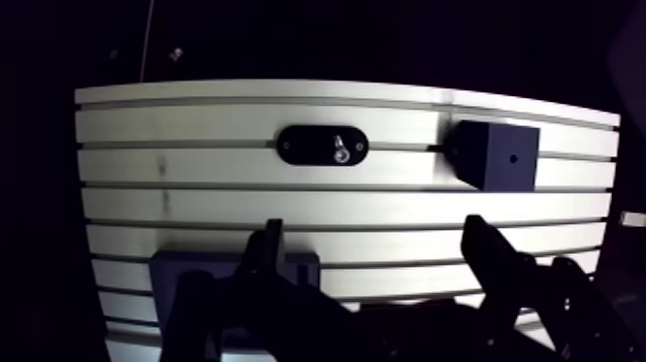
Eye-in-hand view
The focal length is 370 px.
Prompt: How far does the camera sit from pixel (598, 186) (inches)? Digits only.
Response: 19.0

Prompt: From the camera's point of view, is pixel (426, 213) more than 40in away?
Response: no

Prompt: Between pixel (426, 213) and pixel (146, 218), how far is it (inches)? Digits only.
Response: 13.8

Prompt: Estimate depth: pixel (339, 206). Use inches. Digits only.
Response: 17.5

